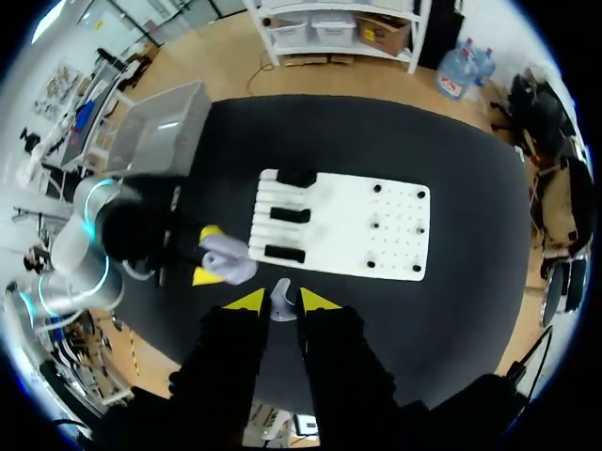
<question>What is the depth separation between the spot at pixel (248, 272) and the spot at pixel (242, 62), the farther of the two in cm?</question>
<answer>~123.3 cm</answer>
<question>What distance is the spot at pixel (311, 117) from the camera at in cm?</question>
<answer>~34.8 cm</answer>
<question>Which lies at the greater depth: the spot at pixel (427, 124) or the case at (229, 260)?</question>
<answer>the spot at pixel (427, 124)</answer>
<question>In this picture, how far from the camera is the spot at pixel (220, 194) in cm?</question>
<answer>~36.4 cm</answer>
<question>The case at (229, 260) and the spot at pixel (248, 272): distance in cm?</question>
<answer>~2.2 cm</answer>
<question>How far does the spot at pixel (403, 326) lie from the point of view of this shot in cm?</question>
<answer>~25.8 cm</answer>
<question>Taking 10 cm as the threshold, is the spot at pixel (397, 301) beyond it from the camera?</question>
<answer>yes</answer>
